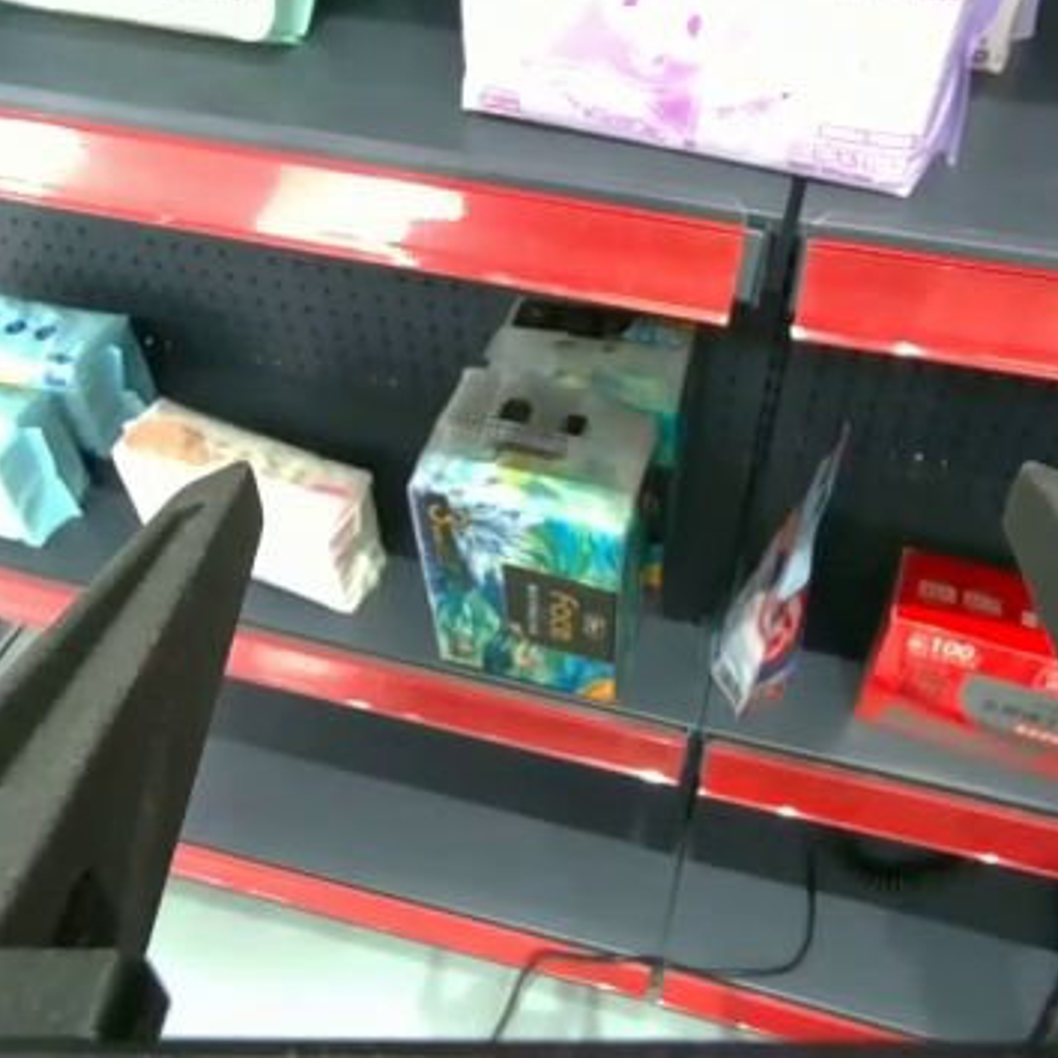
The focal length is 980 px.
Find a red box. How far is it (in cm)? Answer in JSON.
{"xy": [963, 653], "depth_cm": 59.8}
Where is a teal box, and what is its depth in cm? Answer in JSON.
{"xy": [530, 470], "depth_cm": 56.8}
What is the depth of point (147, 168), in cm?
43.5
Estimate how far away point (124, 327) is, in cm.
83.1
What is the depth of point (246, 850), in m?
1.036
